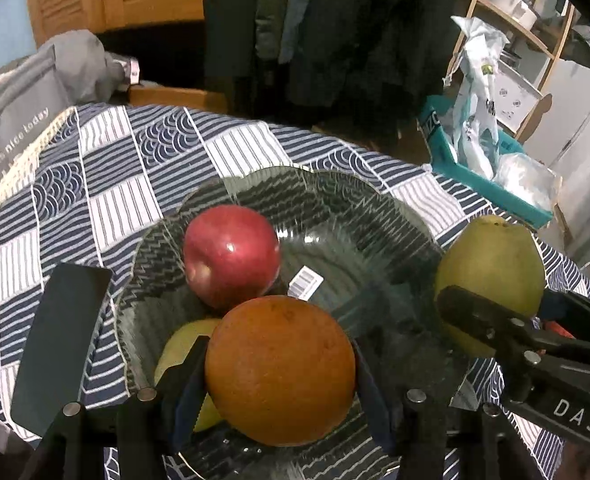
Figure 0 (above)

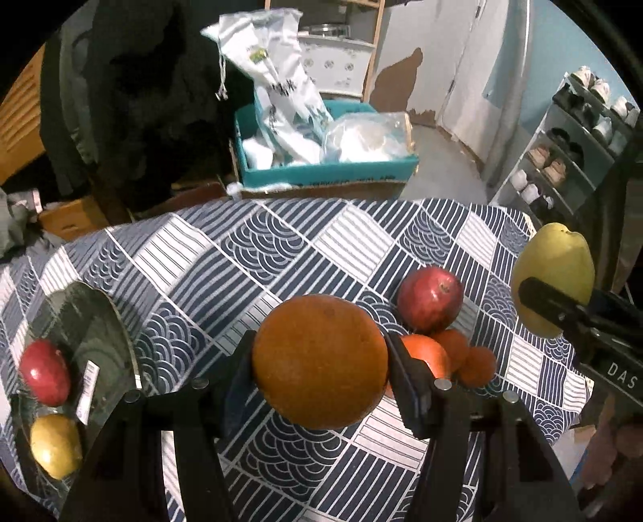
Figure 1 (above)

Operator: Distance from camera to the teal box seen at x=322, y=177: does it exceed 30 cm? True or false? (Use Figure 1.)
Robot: True.
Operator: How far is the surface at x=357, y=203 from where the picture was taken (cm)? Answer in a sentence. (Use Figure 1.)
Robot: The depth is 29.6 cm.
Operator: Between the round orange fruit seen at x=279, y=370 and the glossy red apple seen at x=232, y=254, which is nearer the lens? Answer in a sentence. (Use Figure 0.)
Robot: Pretty sure it's the round orange fruit.
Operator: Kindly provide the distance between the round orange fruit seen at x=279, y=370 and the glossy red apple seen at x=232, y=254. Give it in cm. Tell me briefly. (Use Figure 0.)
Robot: Estimated: 9.6 cm.
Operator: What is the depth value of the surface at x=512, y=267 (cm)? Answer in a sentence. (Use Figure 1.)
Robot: I'd say 31.5 cm.
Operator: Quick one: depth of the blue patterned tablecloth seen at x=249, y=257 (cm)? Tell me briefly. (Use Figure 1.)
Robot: Depth: 24.4 cm.
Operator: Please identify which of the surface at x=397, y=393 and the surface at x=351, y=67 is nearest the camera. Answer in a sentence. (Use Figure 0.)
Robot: The surface at x=397, y=393 is nearer.
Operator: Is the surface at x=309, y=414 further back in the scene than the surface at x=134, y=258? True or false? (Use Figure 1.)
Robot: False.
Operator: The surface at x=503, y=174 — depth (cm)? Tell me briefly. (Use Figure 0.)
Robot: Roughly 44.5 cm.
